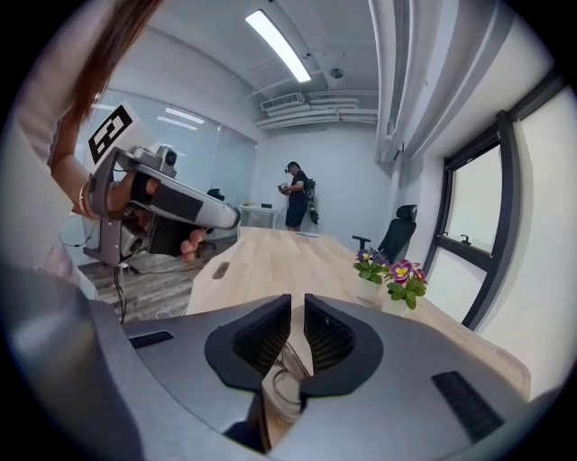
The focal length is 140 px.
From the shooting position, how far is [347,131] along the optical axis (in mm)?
2237

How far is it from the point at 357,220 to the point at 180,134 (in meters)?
3.48

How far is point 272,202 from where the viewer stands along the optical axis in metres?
3.19

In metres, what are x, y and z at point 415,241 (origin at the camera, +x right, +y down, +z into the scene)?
(1.270, 0.131, 1.148)

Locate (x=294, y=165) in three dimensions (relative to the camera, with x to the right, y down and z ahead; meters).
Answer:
(0.013, -1.197, 2.408)

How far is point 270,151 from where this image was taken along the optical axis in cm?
310.8

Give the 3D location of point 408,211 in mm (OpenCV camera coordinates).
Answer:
(1159, -183, 1131)

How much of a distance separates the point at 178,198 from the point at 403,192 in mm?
2393

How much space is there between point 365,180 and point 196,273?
2.99 meters

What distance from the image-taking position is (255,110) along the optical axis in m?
2.63

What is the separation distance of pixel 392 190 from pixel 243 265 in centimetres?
215.1

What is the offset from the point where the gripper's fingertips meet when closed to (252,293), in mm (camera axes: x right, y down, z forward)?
(-97, 113, 215)

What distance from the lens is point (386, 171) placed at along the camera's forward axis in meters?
2.02

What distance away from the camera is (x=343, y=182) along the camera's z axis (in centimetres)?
240.3

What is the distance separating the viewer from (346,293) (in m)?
0.37

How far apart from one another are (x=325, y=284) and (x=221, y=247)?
8.029ft

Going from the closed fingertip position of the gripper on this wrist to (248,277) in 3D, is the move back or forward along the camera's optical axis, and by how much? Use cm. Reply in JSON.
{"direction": "forward", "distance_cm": 28.3}

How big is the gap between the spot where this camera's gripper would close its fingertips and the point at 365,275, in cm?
28.0

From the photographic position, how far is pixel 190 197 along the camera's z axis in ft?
0.32

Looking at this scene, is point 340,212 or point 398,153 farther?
point 340,212

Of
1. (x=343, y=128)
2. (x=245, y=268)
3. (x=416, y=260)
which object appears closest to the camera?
(x=245, y=268)

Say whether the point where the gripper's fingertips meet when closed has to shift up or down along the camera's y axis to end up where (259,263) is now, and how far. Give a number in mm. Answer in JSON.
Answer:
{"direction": "down", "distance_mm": 75}

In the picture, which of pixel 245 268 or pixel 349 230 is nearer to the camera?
pixel 245 268

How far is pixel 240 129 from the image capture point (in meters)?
2.51

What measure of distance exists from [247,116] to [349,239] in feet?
11.54

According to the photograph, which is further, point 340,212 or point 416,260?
point 340,212

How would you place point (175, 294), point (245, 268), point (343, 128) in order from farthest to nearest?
1. point (343, 128)
2. point (175, 294)
3. point (245, 268)
